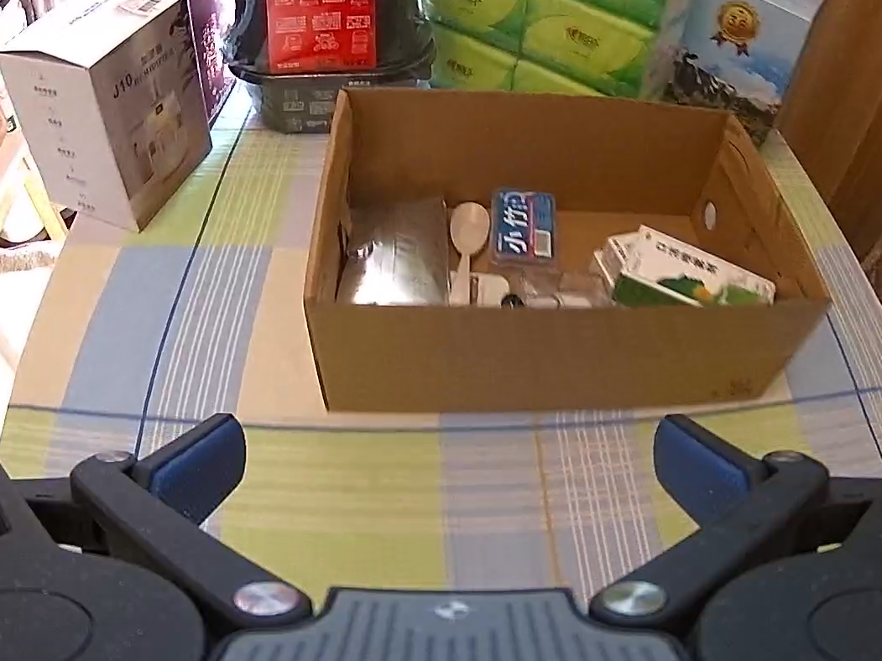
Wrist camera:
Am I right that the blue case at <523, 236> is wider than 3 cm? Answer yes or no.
Yes.
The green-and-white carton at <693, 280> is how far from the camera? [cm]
41.9 cm.
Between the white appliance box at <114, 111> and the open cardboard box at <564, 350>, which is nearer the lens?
The open cardboard box.
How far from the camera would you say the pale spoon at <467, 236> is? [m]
0.520 m.
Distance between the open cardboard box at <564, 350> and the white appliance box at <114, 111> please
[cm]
38.6 cm.
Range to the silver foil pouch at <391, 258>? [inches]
18.0 in.
